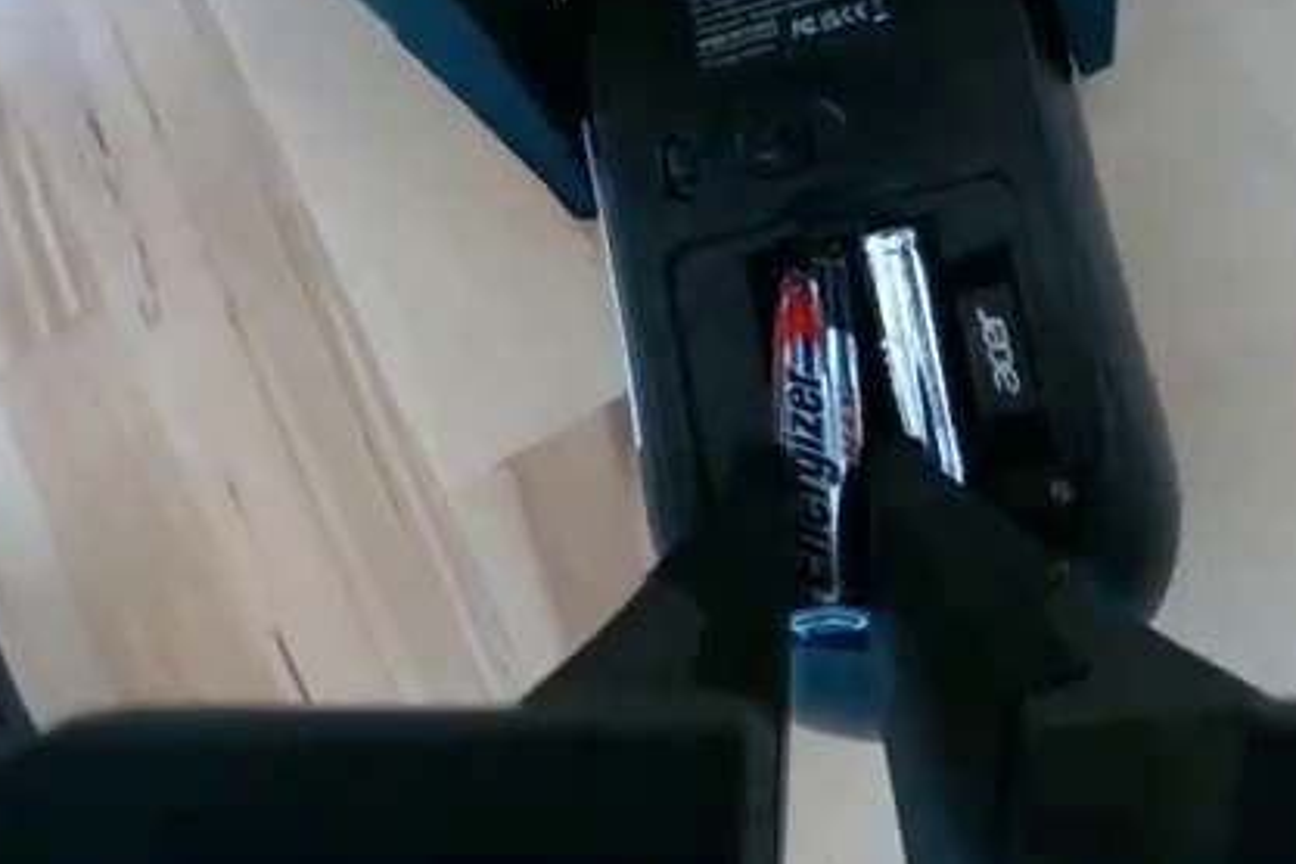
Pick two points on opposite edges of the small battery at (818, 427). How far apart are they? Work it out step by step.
Physical size ≈ 4.1 cm
Edges: (810, 257), (830, 639)
Size in the image = √((830 - 810)² + (639 - 257)²) = 383 px
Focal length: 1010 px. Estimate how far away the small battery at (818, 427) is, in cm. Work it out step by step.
Depth = focal length × physical size / size in the image = 1010 × 4.1 / 383 = 10.8 cm
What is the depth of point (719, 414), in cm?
11.6
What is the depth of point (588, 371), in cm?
15.4
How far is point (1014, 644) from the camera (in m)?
0.063
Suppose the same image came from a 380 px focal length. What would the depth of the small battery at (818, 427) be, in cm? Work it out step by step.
Depth = focal length × physical size / size in the image = 380 × 4.1 / 383 = 4.1 cm
